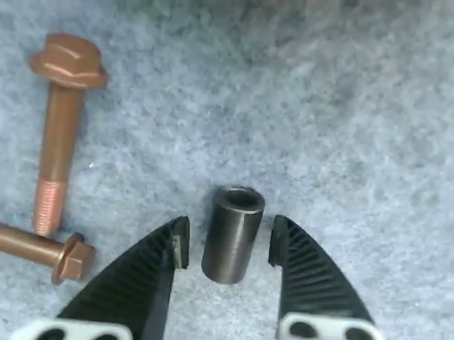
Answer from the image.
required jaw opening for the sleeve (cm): 1.7
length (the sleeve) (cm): 3.5
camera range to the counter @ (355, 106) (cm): 10.4
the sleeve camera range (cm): 10.6
